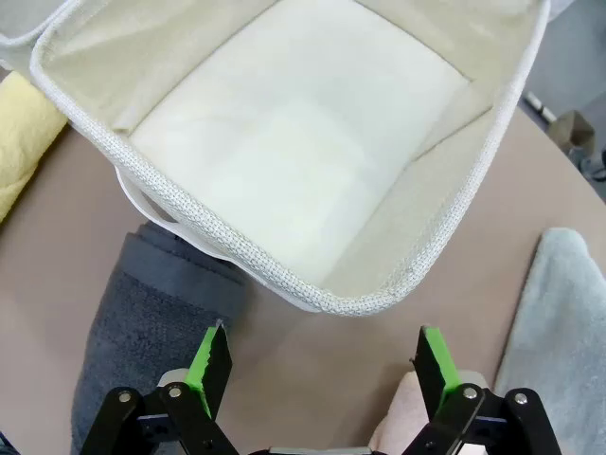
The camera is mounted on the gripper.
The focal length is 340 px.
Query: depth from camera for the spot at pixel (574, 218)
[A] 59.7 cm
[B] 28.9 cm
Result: B
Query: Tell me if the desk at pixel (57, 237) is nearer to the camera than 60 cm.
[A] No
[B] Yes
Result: B
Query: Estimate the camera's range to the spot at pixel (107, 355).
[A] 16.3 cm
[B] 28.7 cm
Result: A
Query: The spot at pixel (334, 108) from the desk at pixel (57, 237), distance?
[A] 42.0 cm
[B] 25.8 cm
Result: B
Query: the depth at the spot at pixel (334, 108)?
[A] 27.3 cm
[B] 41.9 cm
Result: A
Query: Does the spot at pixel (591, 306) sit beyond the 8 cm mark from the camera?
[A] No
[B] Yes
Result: B
